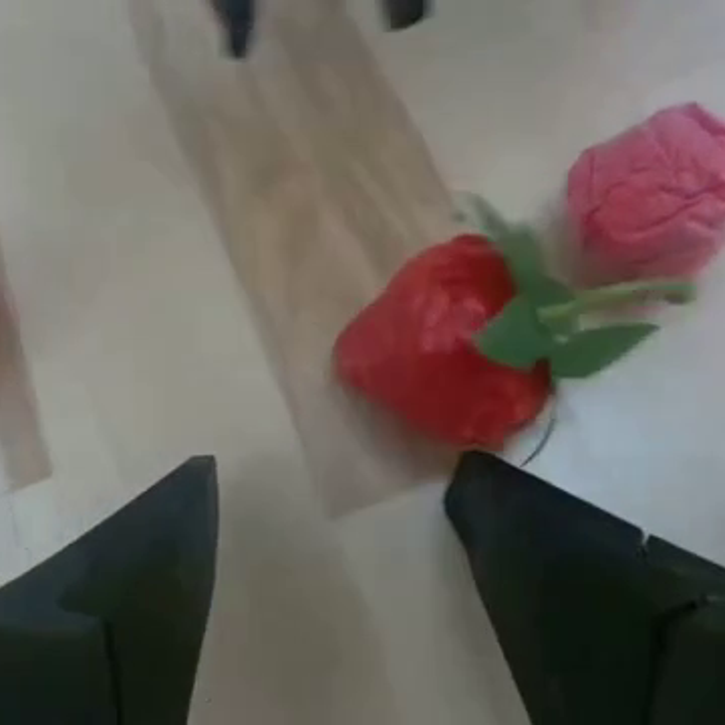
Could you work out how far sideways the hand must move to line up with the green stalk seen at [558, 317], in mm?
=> right by 29 millimeters
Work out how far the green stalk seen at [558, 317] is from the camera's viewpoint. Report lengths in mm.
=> 92 millimeters
